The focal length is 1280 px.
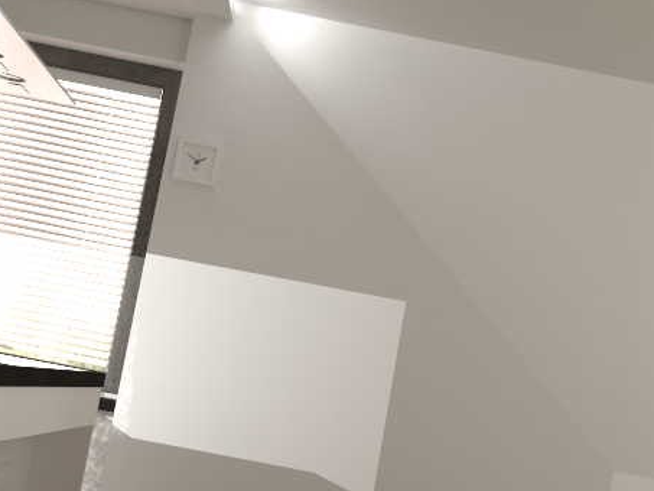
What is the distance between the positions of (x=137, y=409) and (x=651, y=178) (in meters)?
2.35

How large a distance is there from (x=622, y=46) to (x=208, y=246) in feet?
6.04

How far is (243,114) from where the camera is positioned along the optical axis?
5387 millimetres

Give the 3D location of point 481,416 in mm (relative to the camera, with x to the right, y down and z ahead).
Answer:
(640, 709, 5266)

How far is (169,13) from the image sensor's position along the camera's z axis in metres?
5.50

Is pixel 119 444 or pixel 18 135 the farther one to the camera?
pixel 18 135

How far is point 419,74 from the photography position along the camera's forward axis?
5419mm

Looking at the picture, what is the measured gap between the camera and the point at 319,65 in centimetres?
542

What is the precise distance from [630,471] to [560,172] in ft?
4.19

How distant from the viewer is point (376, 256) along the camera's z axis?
5.33 meters

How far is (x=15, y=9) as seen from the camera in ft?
18.2

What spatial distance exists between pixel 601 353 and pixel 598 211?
1.95ft

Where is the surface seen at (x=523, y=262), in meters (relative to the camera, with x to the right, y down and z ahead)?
(0.82, 0.07, 5.34)

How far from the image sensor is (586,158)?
5.39 meters

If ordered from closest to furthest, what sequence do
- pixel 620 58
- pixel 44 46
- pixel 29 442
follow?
pixel 29 442 → pixel 620 58 → pixel 44 46

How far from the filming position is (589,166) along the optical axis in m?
5.39

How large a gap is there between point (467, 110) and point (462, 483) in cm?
155

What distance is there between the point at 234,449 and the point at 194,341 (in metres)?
0.48

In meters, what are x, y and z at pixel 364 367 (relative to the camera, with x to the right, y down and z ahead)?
(0.16, 0.51, 5.28)

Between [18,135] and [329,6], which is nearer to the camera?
[329,6]

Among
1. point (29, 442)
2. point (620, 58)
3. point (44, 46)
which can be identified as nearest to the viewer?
point (29, 442)

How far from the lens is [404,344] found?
5.29 m

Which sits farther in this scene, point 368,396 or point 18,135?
point 18,135
